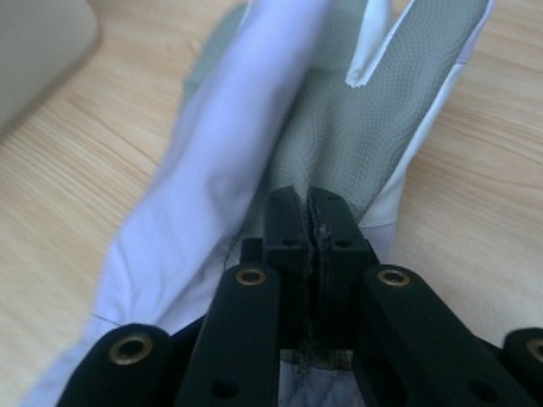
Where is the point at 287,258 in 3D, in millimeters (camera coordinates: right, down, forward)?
(3, 12, 79)

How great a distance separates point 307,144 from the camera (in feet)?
0.41

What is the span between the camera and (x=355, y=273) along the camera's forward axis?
78mm

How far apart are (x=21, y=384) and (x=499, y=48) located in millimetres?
248

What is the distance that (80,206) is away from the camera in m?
0.17

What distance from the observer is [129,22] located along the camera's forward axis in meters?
0.23

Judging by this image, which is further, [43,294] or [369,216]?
[43,294]

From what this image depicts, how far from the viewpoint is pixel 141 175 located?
17.1 cm

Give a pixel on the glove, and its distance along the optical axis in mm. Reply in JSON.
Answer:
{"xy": [347, 128], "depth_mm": 128}

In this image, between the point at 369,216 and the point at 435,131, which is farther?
the point at 435,131

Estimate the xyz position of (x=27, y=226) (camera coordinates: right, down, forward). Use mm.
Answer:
(-113, 11, 167)

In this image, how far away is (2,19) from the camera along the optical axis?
168 mm

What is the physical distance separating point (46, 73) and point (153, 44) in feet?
0.20

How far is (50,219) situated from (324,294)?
14.4 centimetres

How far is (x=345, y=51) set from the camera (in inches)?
5.46

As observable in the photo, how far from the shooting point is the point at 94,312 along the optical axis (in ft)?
0.44

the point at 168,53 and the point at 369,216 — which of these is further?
the point at 168,53

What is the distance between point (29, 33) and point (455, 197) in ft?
0.70
